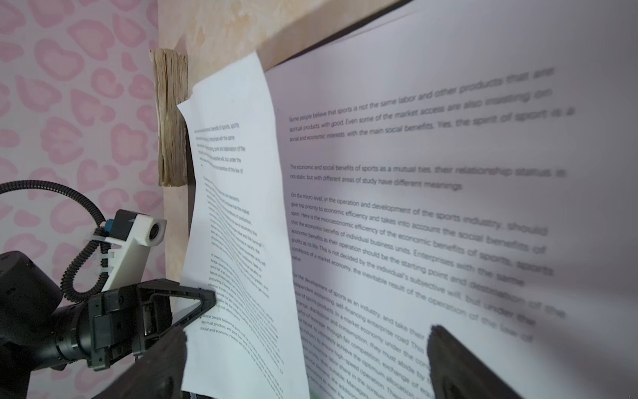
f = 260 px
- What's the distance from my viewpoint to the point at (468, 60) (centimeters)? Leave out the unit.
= 10.5
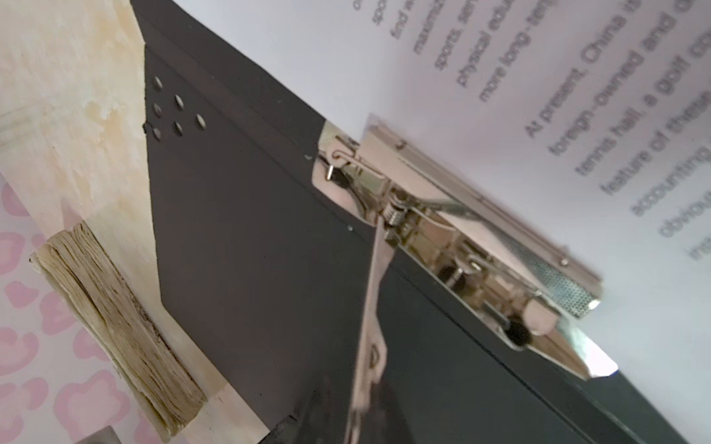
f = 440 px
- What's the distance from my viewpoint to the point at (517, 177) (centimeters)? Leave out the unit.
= 10.5
